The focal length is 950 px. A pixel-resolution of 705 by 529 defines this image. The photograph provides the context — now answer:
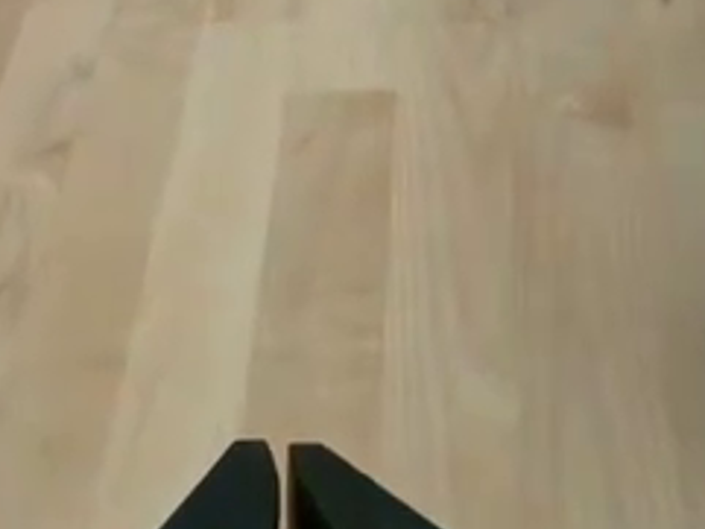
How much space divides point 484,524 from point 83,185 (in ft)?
0.708

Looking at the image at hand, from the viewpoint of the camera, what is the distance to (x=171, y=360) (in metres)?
0.341

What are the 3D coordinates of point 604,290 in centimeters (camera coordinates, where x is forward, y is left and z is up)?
(35.4, -8.7, -1.0)

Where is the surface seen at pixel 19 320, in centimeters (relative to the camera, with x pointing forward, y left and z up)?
(35.5, 13.0, -2.1)

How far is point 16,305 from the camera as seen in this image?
0.359m

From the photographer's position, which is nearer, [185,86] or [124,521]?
[124,521]

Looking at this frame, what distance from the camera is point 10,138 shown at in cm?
41.7

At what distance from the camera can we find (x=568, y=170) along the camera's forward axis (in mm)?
390

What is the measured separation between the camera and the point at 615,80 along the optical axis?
1.379 ft

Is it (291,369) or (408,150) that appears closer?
(291,369)

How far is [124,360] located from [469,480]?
130 millimetres

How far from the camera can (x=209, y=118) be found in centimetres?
41.8

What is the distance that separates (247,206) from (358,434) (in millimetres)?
113

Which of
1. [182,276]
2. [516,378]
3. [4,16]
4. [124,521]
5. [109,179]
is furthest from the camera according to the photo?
[4,16]

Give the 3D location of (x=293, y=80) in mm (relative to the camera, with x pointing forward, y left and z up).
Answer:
(430, 28, 81)

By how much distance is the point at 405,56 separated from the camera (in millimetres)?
435

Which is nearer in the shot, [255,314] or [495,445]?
[495,445]

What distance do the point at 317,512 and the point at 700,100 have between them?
1.190 ft

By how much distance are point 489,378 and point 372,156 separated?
0.113 m

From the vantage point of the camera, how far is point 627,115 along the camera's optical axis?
407mm

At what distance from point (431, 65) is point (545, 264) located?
0.117 meters

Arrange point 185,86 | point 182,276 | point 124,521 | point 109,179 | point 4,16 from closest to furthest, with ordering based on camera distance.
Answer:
point 124,521 < point 182,276 < point 109,179 < point 185,86 < point 4,16

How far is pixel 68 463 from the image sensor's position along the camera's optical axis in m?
0.316
